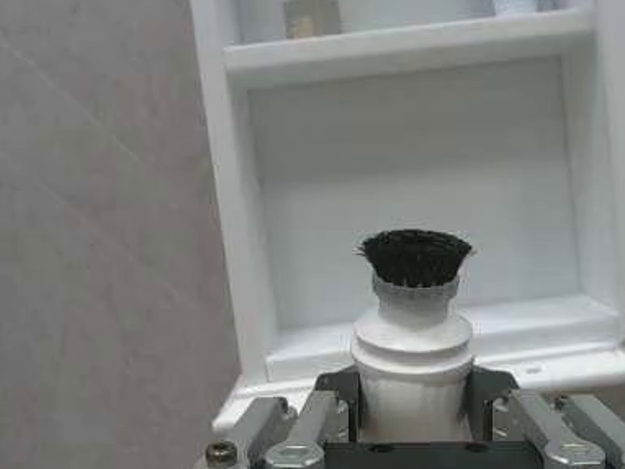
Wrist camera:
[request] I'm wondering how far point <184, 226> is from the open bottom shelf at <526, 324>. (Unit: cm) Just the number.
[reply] 27.1
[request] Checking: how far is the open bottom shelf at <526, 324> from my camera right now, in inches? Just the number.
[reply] 16.6
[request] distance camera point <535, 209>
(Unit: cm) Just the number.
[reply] 48.0
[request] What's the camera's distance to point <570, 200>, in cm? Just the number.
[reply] 47.7
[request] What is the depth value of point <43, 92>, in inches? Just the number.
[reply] 20.4
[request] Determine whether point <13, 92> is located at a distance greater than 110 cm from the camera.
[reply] No.
